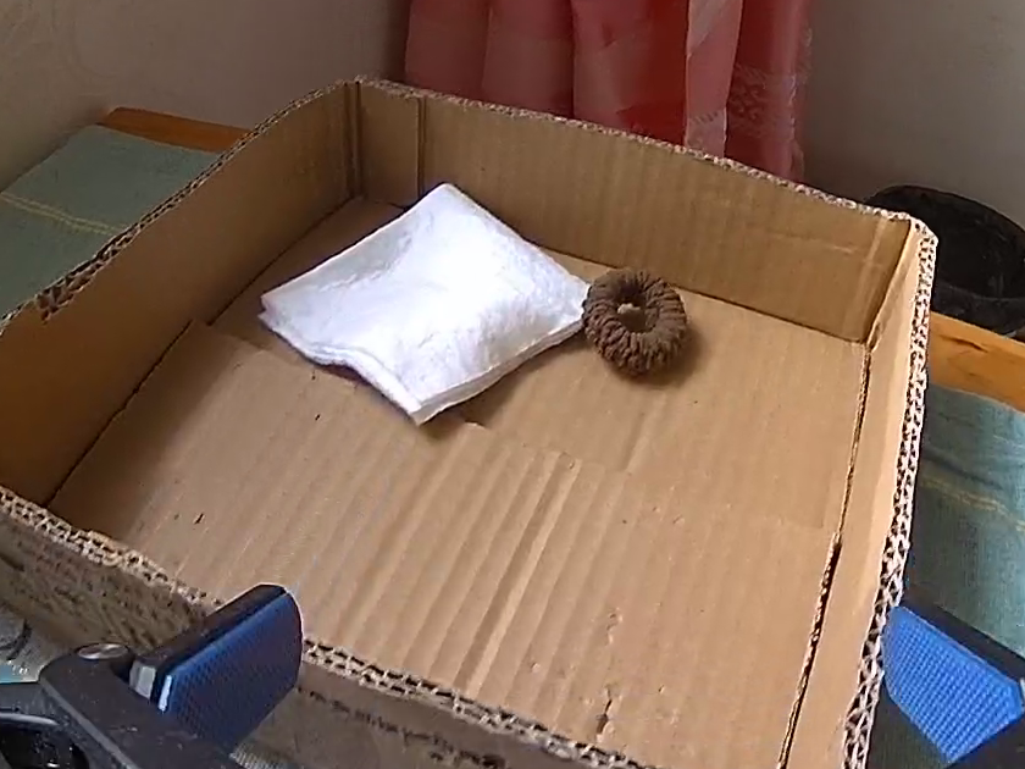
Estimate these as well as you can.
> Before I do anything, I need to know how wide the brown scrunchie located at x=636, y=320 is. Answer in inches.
1.5 inches.
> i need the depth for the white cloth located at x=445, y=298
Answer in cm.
32.7 centimeters.
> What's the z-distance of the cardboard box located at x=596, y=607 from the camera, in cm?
25.7 centimeters.
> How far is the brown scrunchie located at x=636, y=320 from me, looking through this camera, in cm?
34.7 centimeters.
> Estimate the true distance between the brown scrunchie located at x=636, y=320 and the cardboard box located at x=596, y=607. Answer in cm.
12.7 centimeters.
